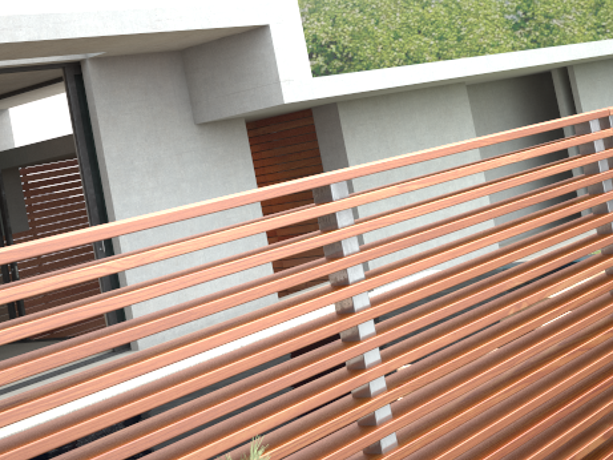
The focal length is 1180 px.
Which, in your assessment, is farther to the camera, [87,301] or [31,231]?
[31,231]

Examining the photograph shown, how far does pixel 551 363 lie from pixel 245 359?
1.57 meters

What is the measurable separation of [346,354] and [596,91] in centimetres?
1951

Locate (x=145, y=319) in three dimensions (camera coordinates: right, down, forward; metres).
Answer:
(-0.41, 0.22, 3.10)

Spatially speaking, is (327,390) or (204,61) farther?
(204,61)

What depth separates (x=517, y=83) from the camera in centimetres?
2281

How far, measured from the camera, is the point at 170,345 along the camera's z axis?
318cm

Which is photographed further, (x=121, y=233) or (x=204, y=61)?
(x=204, y=61)

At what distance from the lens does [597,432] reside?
466 cm

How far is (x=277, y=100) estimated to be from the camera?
43.8ft

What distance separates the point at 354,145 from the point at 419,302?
4.37m

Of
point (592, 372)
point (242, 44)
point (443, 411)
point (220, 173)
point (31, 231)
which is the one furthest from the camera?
point (31, 231)

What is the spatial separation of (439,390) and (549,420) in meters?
0.60

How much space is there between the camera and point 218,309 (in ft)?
10.5

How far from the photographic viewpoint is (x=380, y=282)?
12.2 ft

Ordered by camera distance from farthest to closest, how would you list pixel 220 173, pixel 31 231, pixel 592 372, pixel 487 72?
pixel 31 231 → pixel 487 72 → pixel 220 173 → pixel 592 372

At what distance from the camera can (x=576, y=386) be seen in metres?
4.72

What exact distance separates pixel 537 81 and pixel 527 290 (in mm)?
19529

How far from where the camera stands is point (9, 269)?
16.2 meters

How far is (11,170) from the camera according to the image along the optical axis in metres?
18.0

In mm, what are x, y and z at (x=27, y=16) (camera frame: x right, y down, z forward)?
(-2574, -1958, 10792)

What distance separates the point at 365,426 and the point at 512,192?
18.9m

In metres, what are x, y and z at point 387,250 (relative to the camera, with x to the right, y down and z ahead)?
(0.26, 0.06, 3.76)
